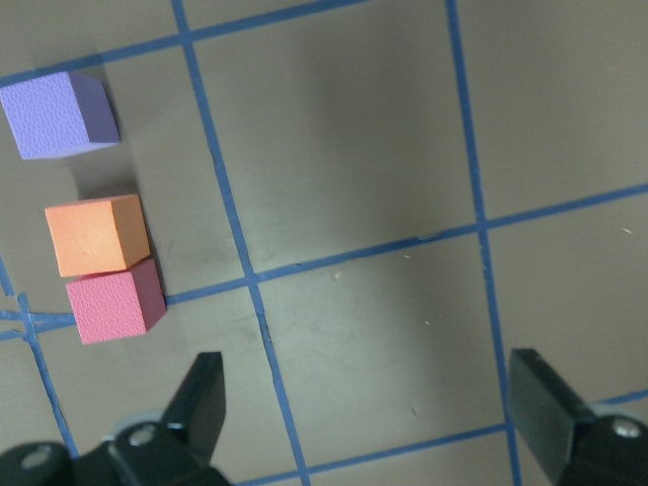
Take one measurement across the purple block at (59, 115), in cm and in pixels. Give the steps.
Real size ≈ 8.4 cm
Opposite edges: (10, 128), (110, 102)
Size in pixels = √((110 − 10)² + (128 − 102)²) = 103 px
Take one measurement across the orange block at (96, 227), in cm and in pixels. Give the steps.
Real size ≈ 6.5 cm
Opposite edges: (91, 199), (106, 273)
Size in pixels = √((106 − 91)² + (273 − 199)²) = 76 px
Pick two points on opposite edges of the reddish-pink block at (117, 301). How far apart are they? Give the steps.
Real size ≈ 6.0 cm
Opposite edges: (109, 273), (128, 336)
Size in pixels = √((128 − 109)² + (336 − 273)²) = 66 px
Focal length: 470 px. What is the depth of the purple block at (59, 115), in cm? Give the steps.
Depth = focal length × real size / size in pixels = 470 × 8.4 / 103 = 38.3 cm
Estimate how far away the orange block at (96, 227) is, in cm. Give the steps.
Depth = focal length × real size / size in pixels = 470 × 6.5 / 76 = 40.2 cm
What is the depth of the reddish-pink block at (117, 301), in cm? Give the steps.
Depth = focal length × real size / size in pixels = 470 × 6.0 / 66 = 42.7 cm
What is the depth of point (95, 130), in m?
0.396
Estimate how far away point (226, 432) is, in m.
0.519
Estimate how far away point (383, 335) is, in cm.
49.8
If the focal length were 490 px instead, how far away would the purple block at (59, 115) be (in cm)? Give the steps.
Depth = focal length × real size / size in pixels = 490 × 8.4 / 103 = 40.0 cm
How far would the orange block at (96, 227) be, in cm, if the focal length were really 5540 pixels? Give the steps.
Depth = focal length × real size / size in pixels = 5540 × 6.5 / 76 = 473.8 cm
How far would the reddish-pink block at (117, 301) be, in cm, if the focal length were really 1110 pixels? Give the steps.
Depth = focal length × real size / size in pixels = 1110 × 6.0 / 66 = 100.9 cm
